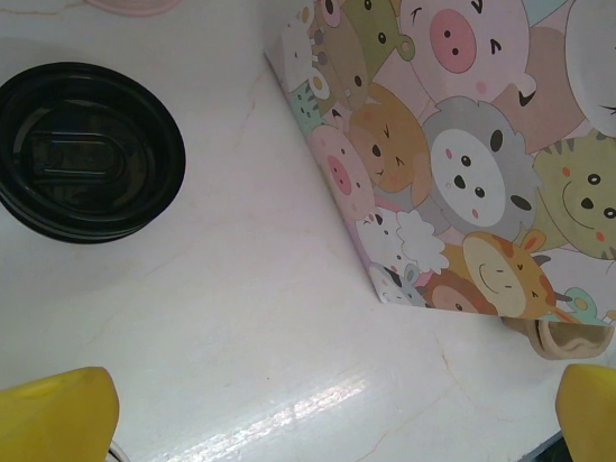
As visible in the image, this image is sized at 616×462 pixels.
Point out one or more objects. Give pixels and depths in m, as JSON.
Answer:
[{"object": "loose lid", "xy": [83, 153], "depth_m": 0.234}]

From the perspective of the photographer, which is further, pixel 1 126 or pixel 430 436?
pixel 430 436

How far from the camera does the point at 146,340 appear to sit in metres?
0.269

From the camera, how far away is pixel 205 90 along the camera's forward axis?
11.66 inches

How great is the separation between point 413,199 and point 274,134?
119 mm

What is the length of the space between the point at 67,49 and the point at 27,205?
114 millimetres

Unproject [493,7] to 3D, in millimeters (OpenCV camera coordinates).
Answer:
(70, -85, 162)

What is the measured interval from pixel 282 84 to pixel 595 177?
21.3cm

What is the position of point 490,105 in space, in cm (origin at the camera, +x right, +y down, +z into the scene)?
(7.7, -5.2, 18.0)

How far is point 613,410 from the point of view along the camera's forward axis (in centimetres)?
7.4

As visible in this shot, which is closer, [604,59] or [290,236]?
[604,59]

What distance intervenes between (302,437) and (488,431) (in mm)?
185

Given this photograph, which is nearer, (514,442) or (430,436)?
(430,436)

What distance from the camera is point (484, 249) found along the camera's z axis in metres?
0.223

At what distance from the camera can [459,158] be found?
0.205 meters

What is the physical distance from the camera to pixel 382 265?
31.3cm

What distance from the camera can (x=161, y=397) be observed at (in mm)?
270

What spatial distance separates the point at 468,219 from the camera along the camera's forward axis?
220mm
